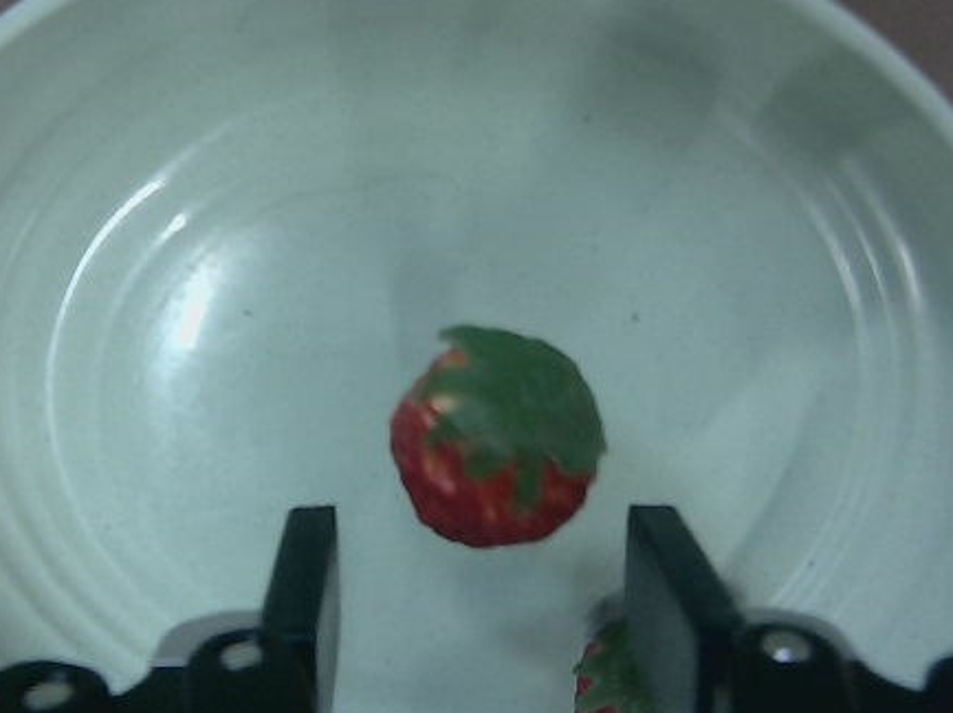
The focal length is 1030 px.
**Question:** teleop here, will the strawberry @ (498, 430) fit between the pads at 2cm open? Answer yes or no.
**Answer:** no

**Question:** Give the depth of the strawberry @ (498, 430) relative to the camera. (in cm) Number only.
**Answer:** 16.6

